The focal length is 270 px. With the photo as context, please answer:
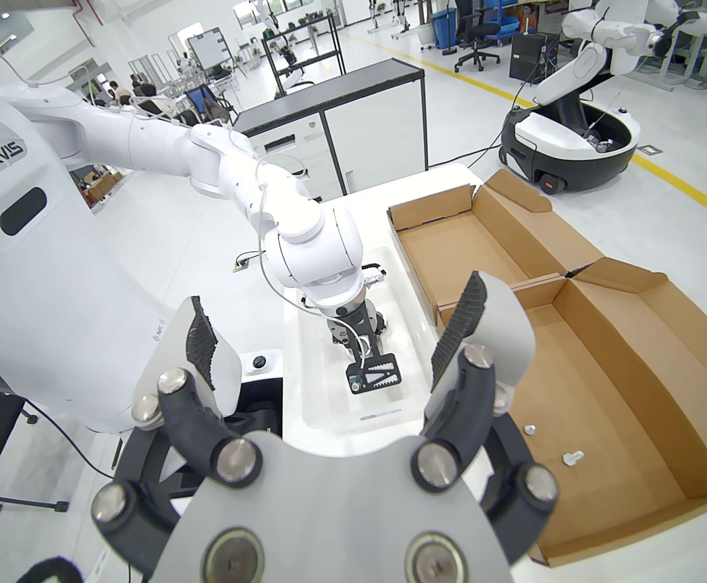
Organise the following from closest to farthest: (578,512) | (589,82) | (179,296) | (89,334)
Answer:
(578,512)
(89,334)
(589,82)
(179,296)

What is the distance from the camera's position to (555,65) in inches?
105.99

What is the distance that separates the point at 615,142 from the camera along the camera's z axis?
1.363 metres

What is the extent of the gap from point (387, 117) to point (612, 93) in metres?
1.798

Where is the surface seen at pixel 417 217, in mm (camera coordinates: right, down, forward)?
(187, -160, 668)

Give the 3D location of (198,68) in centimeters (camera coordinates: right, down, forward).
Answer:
(-233.6, -344.3, 413.6)

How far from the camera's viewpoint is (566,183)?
152.3 cm

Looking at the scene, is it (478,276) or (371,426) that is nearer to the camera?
(478,276)

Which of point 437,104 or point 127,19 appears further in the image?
point 127,19

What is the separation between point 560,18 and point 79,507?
568.7 centimetres

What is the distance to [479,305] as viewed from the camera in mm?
89

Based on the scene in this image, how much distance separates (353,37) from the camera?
16.625 feet

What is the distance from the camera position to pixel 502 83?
292.0cm

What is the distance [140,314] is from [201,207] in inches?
109.75

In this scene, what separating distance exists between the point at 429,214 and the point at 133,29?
694.6 centimetres

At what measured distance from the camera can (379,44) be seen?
14.939ft

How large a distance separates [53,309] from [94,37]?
7281 millimetres

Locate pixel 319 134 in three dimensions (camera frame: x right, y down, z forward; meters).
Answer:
(-0.085, -0.530, 0.957)

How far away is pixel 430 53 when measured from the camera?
4069 millimetres

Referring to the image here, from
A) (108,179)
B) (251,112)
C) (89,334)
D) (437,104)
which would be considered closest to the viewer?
(89,334)

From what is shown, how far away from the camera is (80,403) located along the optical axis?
341 mm

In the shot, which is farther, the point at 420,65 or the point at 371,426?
the point at 420,65

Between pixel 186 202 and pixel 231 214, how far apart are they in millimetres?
922
